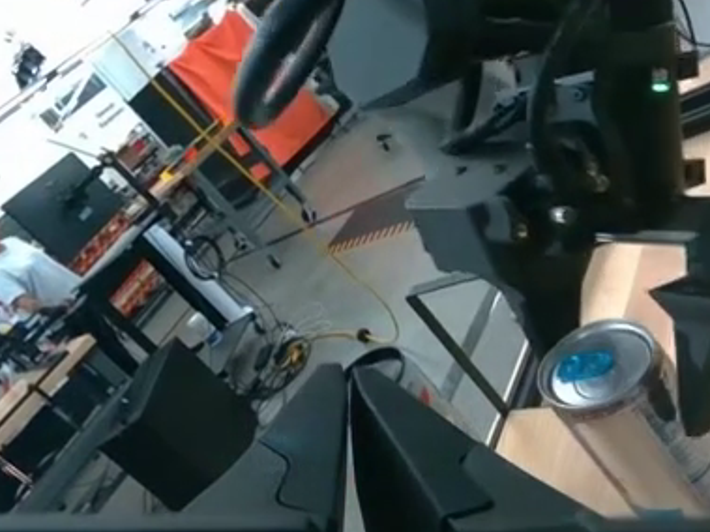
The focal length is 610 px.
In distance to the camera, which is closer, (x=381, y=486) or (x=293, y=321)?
(x=381, y=486)

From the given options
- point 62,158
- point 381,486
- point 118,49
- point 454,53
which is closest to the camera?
point 381,486

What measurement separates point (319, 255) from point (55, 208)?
1.745 metres

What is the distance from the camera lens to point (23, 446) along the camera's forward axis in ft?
8.771

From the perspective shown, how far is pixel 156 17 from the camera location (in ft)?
16.424

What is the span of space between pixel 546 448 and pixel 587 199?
26.7 centimetres

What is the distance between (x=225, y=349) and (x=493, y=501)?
12.007 ft

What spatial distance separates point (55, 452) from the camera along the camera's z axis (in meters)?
2.736

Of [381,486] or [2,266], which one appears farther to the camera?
[2,266]

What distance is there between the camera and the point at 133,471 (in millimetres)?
2270

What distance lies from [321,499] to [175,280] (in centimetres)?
377.8

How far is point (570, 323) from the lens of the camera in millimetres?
303

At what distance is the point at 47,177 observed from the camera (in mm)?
3049

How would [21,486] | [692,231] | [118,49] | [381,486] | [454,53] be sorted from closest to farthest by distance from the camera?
[381,486] → [454,53] → [692,231] → [21,486] → [118,49]

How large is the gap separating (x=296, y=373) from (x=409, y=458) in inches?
117.99

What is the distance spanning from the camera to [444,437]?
7.6cm

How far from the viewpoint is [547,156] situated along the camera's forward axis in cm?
20.6

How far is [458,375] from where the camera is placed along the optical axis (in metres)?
2.188

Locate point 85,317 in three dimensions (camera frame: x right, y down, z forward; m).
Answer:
(-1.394, 0.265, 2.998)

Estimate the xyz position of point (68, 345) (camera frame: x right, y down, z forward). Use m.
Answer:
(-1.333, 0.370, 2.686)

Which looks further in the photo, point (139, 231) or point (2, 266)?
point (139, 231)

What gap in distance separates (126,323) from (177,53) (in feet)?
9.114

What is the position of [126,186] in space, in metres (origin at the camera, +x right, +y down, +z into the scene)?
(-1.342, -0.467, 3.452)
